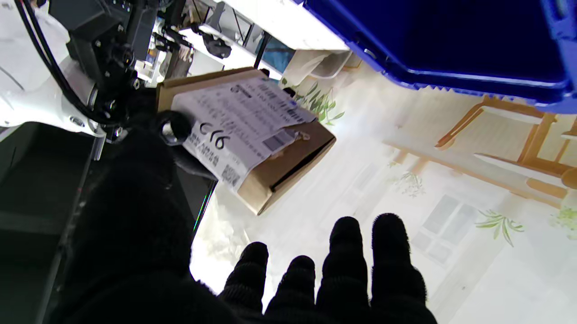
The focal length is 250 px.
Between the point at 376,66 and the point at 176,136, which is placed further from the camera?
the point at 376,66

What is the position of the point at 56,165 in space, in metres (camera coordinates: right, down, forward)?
(-2.967, -0.084, 3.179)

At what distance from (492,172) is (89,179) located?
4.050 m

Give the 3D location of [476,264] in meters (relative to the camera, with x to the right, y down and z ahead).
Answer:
(0.402, 0.193, 0.507)

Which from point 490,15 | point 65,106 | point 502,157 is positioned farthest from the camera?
point 502,157

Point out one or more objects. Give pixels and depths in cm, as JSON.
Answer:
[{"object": "box", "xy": [451, 45], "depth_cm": 28.1}]

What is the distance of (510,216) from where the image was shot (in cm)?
50.5

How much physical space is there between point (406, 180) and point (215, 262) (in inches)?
29.25

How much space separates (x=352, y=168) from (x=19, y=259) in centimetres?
353.1

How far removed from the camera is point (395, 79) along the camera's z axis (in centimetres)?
32.7

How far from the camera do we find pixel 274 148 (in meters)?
0.177

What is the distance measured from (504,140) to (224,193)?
94.4cm

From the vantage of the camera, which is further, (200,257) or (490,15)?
(200,257)

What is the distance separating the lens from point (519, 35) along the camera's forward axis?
230mm

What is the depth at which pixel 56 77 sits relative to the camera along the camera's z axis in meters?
0.192

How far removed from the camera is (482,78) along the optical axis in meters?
0.251

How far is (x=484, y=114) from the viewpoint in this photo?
61.7cm

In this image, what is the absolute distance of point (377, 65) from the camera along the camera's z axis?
0.313m
